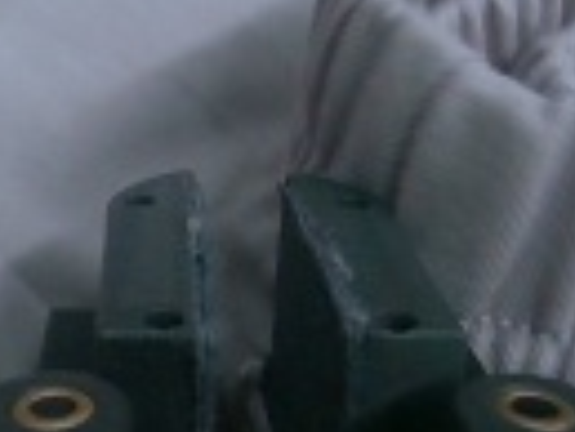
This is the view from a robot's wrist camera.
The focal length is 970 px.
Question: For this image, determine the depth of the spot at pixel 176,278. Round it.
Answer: about 3 inches

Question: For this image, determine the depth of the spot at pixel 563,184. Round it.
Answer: about 4 inches

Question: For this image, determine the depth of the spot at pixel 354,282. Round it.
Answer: about 3 inches

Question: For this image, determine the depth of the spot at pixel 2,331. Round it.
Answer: about 4 inches

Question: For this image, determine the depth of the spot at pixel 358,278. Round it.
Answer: about 3 inches

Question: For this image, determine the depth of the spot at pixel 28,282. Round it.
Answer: about 4 inches

